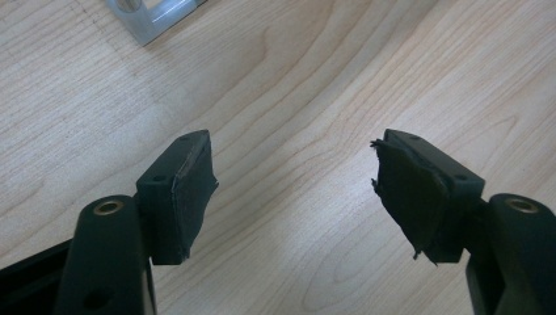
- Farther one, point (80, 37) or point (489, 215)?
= point (80, 37)
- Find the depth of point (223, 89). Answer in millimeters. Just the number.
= 152
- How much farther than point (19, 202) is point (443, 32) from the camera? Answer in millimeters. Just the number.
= 45
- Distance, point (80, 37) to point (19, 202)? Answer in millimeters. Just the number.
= 85
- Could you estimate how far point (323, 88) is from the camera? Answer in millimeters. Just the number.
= 160
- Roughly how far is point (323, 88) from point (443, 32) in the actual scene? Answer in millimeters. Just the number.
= 89
